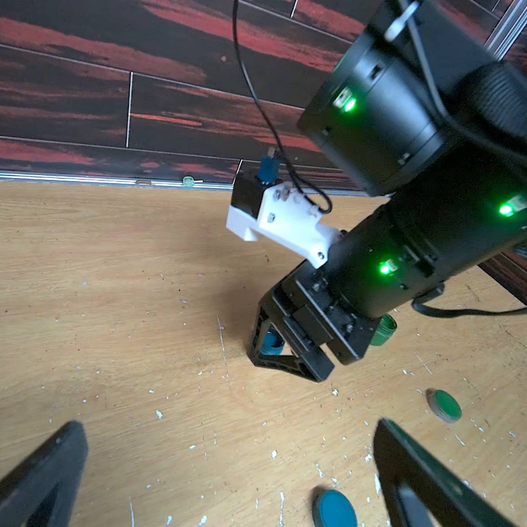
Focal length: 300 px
**left or right for the lid
1. right
2. left**
1.

**Range to the lid?
1. 10.6 cm
2. 7.1 cm
3. 15.9 cm
4. 23.9 cm**
4.

